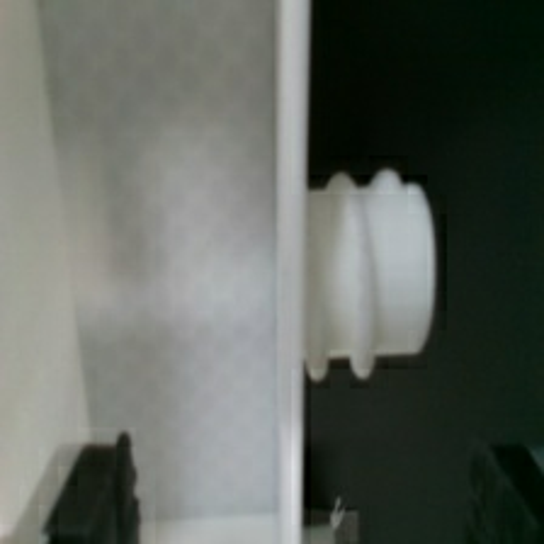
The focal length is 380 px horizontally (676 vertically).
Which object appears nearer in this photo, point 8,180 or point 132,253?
point 8,180

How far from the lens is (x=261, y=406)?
0.120m

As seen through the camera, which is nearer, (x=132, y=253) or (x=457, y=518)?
(x=132, y=253)

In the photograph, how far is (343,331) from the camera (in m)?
0.072

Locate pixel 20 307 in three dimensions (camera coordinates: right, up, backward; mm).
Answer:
(-58, -5, -87)

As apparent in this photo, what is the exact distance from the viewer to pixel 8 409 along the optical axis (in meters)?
0.083

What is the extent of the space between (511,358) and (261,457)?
0.263ft

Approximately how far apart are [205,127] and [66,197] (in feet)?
0.128

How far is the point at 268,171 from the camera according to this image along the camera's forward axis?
0.106 meters

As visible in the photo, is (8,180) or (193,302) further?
(193,302)

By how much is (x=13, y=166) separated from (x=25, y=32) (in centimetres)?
1.9

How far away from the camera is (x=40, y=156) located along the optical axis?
0.312 feet

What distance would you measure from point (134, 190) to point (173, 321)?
24 mm

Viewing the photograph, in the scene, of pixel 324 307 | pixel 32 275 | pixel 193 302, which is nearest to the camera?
pixel 324 307

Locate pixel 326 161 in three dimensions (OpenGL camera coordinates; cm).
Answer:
(1.4, 1.6, -10.6)

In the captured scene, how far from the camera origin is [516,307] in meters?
0.116

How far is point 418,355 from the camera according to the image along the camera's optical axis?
119mm

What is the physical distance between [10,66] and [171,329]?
0.053 meters

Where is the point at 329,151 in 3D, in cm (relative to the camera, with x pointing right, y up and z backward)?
(1.5, 1.8, -10.5)

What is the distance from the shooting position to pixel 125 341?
0.114m

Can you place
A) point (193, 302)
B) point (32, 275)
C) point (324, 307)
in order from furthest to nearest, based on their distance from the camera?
point (193, 302), point (32, 275), point (324, 307)

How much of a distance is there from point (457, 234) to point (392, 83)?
32mm

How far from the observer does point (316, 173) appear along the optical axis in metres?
0.106
